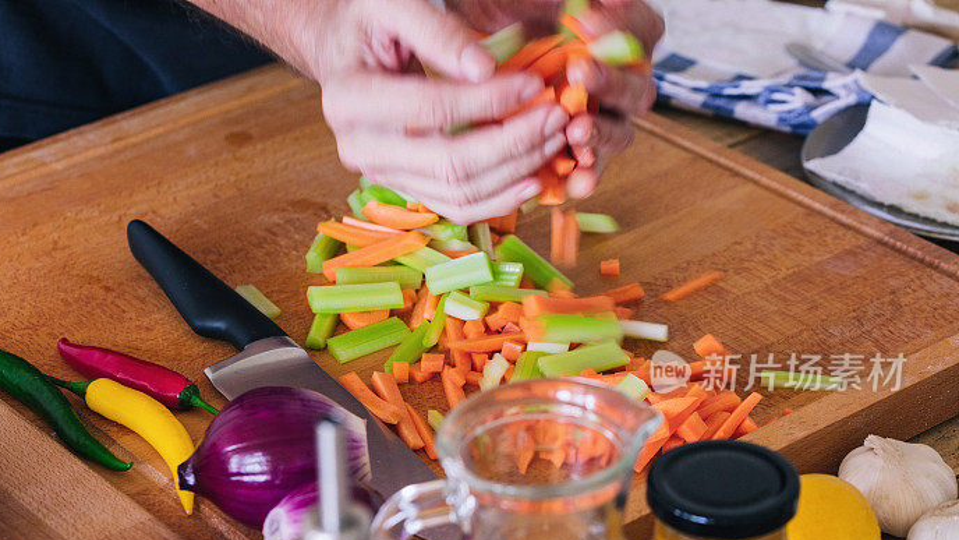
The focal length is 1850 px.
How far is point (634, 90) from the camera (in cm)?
108.0
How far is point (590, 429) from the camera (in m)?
0.80
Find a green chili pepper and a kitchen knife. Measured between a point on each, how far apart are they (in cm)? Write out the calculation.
Green chili pepper: pixel (36, 398), depth ≈ 105.0 cm
Kitchen knife: pixel (266, 356), depth ≈ 108.0 cm
Offset across the image ≈ 13.1 cm
Depth offset = 108.0 - 105.0 = 3.0 cm
Total distance = √(offset across the image² + depth offset²) = √(13.1² + 3.0²) = 13.4 cm
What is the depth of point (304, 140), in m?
1.36
